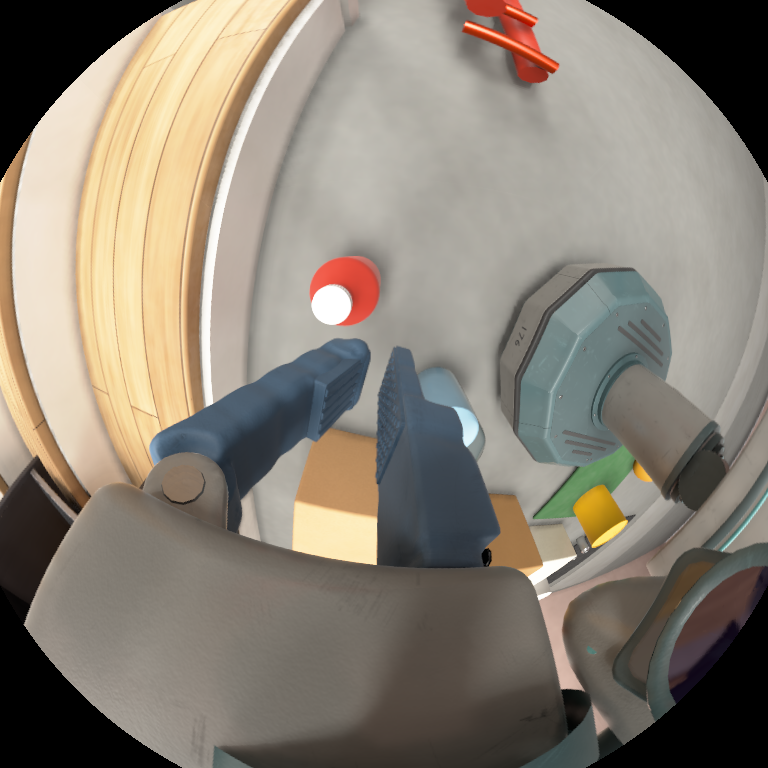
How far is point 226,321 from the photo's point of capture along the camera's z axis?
0.43m

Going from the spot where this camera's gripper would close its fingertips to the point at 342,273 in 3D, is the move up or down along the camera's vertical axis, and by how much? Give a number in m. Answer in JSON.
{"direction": "up", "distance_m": 0.129}

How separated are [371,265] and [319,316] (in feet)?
0.56

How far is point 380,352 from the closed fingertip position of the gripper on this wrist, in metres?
0.45

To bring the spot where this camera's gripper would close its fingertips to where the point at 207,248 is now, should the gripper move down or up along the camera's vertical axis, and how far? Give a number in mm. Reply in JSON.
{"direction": "up", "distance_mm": 209}

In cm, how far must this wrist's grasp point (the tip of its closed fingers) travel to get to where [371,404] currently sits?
51.2

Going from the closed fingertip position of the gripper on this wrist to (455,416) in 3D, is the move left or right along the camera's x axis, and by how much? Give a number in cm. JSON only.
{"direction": "right", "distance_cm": 2.4}

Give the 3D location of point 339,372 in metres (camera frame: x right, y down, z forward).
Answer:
(-0.017, -0.004, 0.099)

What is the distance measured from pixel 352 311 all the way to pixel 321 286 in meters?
0.05

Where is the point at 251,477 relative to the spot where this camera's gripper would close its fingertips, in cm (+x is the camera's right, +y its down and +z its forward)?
(-4.0, 3.6, -7.6)

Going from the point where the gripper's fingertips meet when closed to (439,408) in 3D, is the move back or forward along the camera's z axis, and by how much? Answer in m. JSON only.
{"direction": "back", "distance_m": 0.056}

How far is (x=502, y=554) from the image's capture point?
1.993 feet

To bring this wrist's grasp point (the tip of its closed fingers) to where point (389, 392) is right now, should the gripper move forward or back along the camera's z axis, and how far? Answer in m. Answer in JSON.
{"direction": "back", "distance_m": 0.035}

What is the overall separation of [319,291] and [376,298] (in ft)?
0.35

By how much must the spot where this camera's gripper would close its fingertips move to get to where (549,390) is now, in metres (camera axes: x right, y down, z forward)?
(0.302, 0.019, 0.267)

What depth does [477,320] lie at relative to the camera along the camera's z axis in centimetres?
54.8

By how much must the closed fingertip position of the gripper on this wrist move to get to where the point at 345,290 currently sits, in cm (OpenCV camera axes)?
(-4.0, -9.0, 11.5)

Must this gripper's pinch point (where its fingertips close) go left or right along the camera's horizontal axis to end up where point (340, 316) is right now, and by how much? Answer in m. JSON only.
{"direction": "left", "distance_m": 0.046}

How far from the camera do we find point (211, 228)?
0.30 meters

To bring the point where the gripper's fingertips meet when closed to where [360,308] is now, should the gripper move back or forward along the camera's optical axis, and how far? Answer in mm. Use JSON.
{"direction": "forward", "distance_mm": 179}
